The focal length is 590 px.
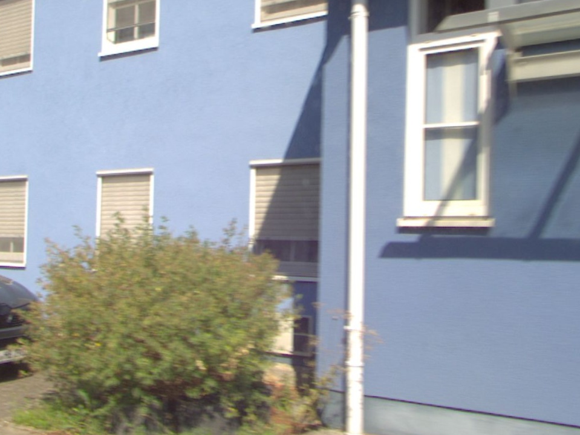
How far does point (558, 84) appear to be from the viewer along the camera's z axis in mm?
4055

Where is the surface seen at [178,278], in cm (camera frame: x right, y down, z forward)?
(-81, 43, 423)

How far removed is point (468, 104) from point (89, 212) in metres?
5.37

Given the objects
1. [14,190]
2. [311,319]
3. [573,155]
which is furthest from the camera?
[14,190]

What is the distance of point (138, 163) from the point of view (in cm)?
754

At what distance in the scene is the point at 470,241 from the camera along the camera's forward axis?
423 cm

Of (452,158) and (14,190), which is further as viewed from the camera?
(14,190)

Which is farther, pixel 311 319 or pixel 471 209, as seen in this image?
pixel 311 319

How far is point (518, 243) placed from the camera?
161 inches

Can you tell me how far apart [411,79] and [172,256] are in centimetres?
219

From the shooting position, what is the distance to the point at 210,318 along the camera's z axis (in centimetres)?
398

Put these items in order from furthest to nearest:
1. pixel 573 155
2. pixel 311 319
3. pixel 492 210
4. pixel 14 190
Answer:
pixel 14 190 > pixel 311 319 > pixel 492 210 > pixel 573 155

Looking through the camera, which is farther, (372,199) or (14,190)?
(14,190)

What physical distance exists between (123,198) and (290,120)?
2.56 metres

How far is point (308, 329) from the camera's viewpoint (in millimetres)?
6383

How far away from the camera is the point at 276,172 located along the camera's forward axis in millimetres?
6686

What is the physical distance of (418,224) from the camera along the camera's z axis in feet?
14.4

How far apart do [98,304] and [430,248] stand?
239 centimetres

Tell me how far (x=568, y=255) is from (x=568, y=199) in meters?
0.35

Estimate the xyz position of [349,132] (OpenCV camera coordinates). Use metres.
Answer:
(0.46, -0.63, 4.67)

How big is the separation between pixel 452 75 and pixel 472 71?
14 centimetres

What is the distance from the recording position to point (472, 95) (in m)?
4.47

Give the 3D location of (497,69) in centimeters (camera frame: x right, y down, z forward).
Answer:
(146, -100, 433)
